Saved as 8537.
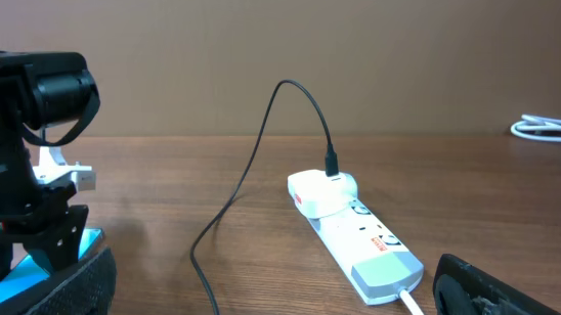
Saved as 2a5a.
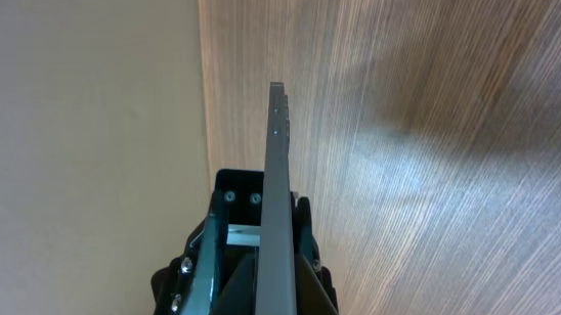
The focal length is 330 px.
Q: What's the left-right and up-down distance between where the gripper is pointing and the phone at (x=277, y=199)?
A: Right 0.001m, up 0.016m.
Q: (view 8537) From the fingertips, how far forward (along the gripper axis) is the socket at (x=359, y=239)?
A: 0.195m.
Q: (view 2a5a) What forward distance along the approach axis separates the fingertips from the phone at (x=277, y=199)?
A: 0.012m.
